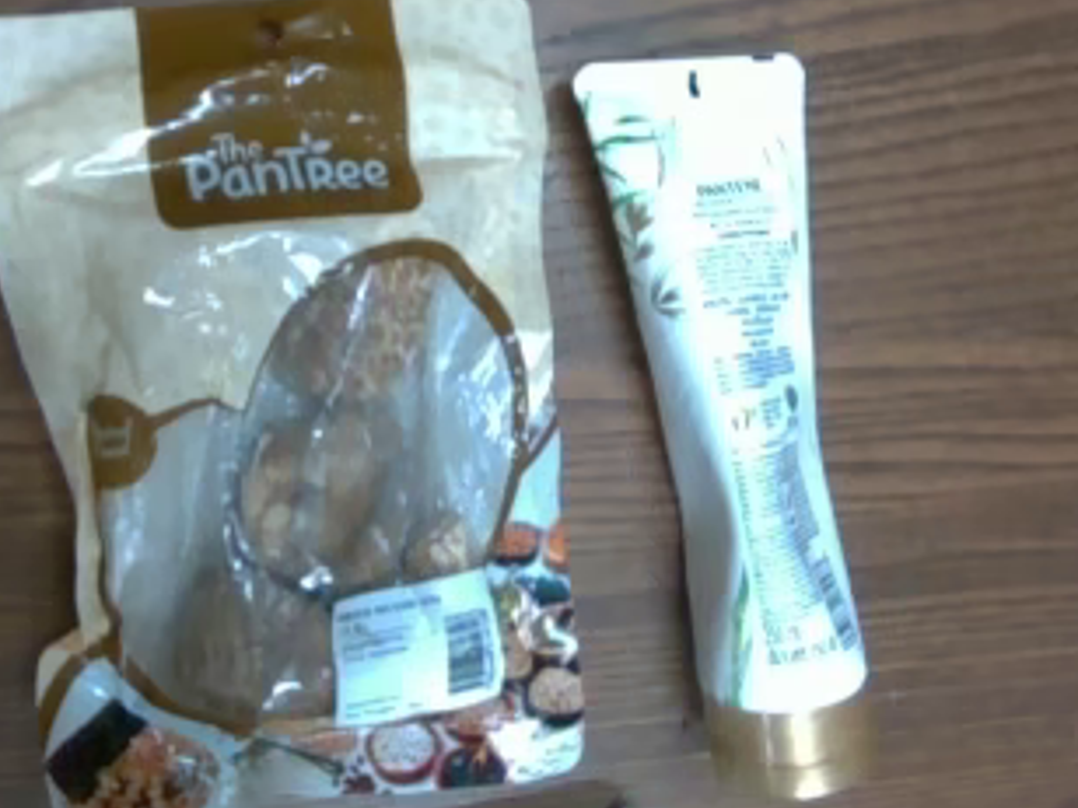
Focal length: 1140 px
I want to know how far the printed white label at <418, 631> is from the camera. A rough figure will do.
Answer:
Roughly 31 cm
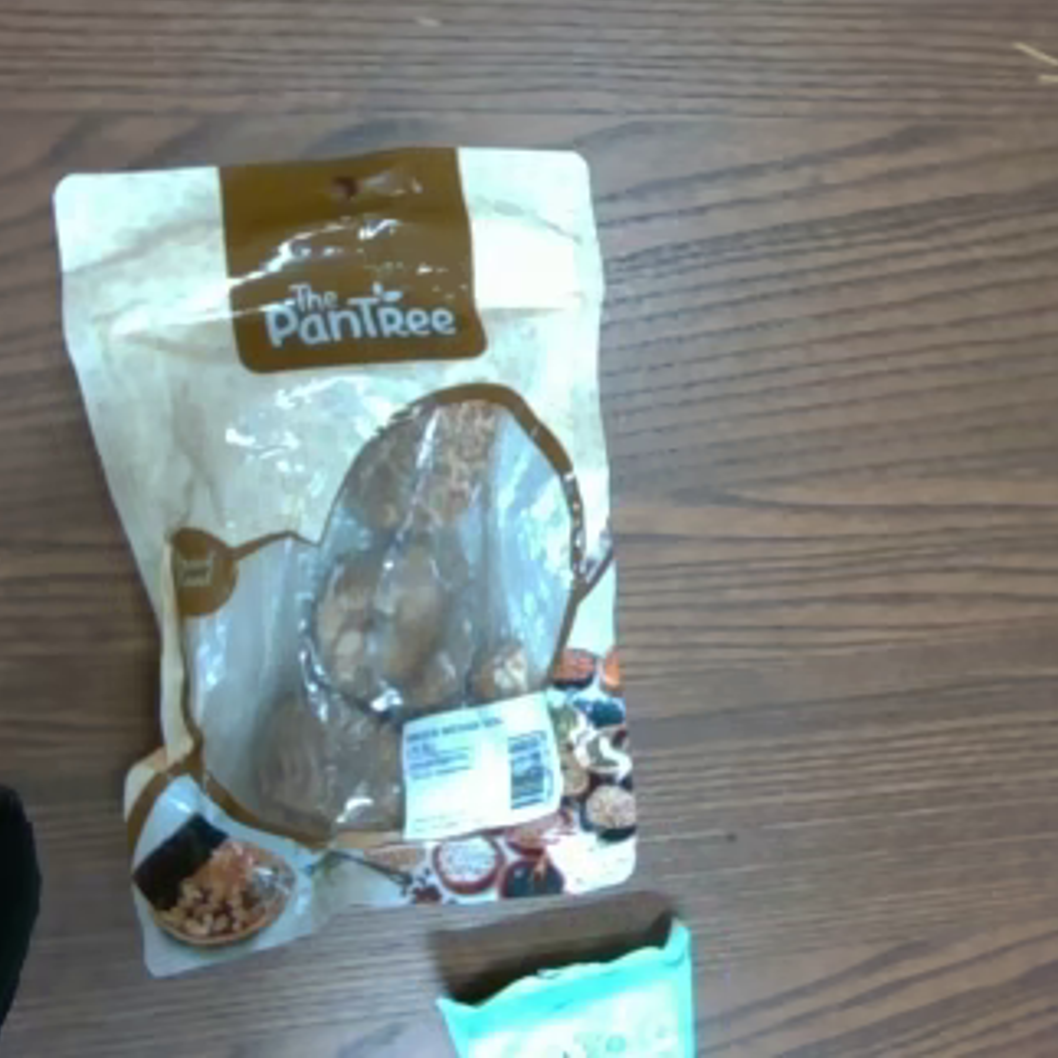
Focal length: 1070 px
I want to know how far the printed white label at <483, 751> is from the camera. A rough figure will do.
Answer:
Roughly 31 cm
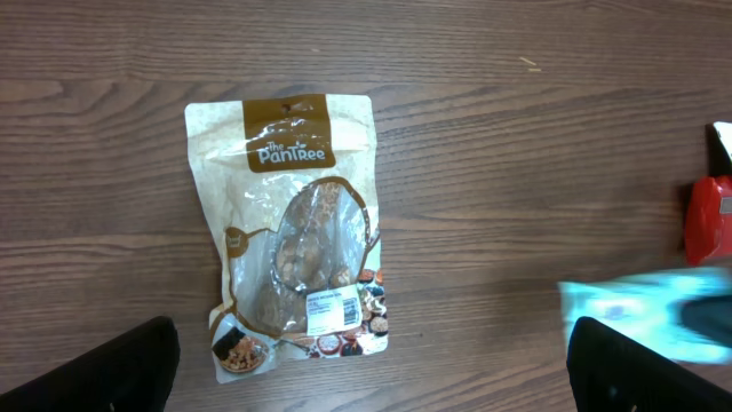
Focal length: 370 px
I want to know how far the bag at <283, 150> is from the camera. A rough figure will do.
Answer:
Roughly 30 cm
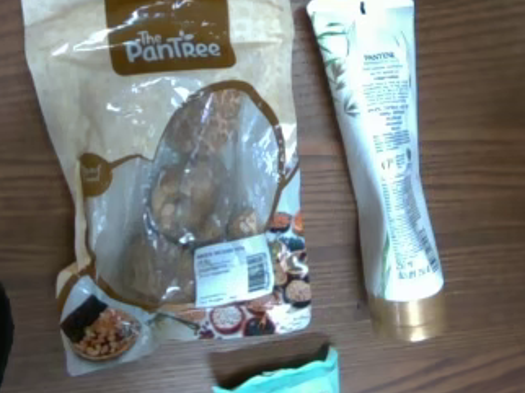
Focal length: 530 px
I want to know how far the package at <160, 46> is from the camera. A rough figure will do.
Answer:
Roughly 30 cm
